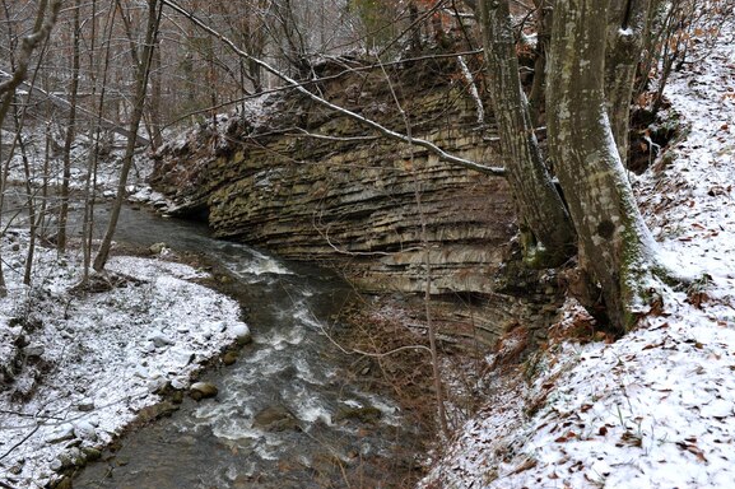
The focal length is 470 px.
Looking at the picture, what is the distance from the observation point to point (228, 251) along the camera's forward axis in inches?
601

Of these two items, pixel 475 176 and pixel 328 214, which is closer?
pixel 475 176

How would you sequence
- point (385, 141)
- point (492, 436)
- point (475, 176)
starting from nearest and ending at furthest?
point (492, 436) → point (475, 176) → point (385, 141)

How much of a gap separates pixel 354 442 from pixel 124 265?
8.19 metres

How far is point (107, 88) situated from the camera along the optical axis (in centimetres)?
1029

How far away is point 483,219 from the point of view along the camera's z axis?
10.1 m

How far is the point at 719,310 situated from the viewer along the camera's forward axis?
338 centimetres

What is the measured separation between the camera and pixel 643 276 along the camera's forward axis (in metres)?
3.65

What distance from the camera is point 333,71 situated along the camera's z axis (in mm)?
15105

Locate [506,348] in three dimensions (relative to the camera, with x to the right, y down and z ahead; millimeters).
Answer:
(2026, 1514, 6874)

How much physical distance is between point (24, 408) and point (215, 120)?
12.2 metres

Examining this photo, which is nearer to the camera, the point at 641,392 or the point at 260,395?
the point at 641,392

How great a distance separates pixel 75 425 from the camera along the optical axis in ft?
22.8

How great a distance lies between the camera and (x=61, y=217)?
11066mm

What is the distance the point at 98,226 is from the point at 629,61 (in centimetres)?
1511

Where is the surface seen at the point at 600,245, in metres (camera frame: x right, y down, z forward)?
(1.87, 0.00, 3.78)

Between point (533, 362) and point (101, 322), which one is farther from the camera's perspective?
point (101, 322)

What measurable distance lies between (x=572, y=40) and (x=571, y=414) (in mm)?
2691

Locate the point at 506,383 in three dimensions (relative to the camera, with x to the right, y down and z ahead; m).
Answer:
(1.76, 1.76, 5.96)

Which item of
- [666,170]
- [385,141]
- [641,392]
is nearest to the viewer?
[641,392]

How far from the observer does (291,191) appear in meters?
15.3

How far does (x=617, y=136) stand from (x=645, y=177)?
158 cm

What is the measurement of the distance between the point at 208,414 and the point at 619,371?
6441 millimetres
